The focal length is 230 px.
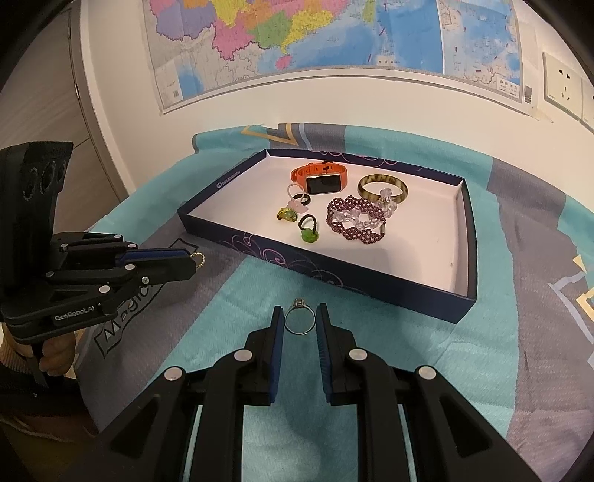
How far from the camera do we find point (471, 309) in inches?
5.34

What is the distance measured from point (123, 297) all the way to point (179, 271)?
0.049 m

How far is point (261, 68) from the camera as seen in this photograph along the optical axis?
0.331 metres

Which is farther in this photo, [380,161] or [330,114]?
[330,114]

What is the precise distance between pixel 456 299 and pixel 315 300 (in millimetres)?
101

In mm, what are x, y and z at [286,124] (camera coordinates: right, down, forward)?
(-24, -261, 395)

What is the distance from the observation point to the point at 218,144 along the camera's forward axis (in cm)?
49.8

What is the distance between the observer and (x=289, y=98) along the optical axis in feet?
1.187

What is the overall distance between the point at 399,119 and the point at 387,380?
375mm

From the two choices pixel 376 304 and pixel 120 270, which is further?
pixel 376 304

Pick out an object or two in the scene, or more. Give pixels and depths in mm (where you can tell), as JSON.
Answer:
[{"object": "tray", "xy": [468, 237], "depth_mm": 161}, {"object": "silver ring", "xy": [300, 320]}]

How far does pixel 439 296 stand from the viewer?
0.404 feet

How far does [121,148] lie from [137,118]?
1.401ft

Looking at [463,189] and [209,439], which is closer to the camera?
[209,439]

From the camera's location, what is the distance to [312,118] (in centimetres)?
37.0

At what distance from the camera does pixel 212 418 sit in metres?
0.048

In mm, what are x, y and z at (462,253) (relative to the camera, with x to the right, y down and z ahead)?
(150, -3, 169)

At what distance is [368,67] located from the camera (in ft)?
0.831
